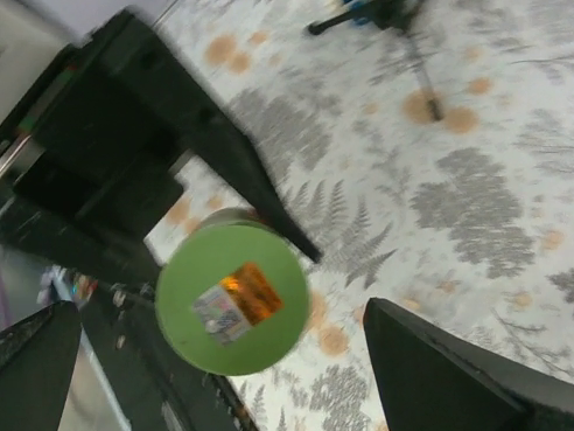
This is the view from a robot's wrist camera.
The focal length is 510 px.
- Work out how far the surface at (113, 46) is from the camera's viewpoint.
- about 171 mm
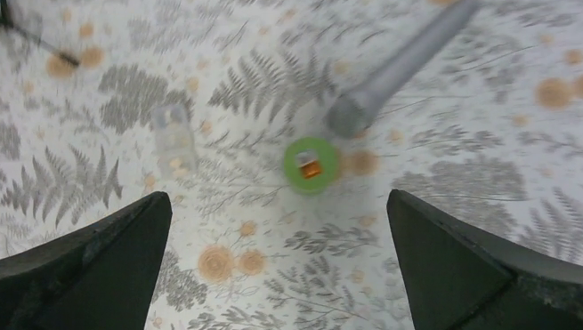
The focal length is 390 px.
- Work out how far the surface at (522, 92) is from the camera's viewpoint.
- about 462 mm
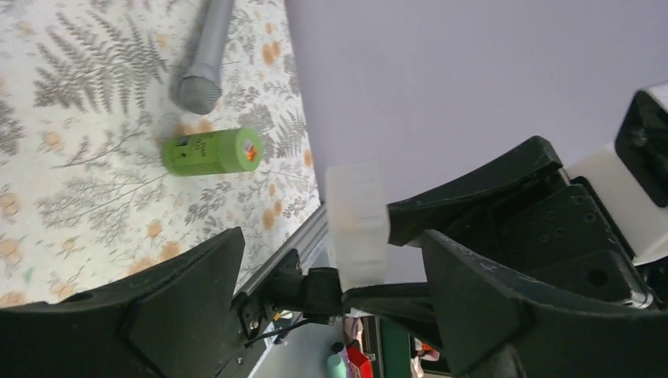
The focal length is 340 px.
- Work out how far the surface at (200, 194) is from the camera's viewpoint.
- about 455 mm
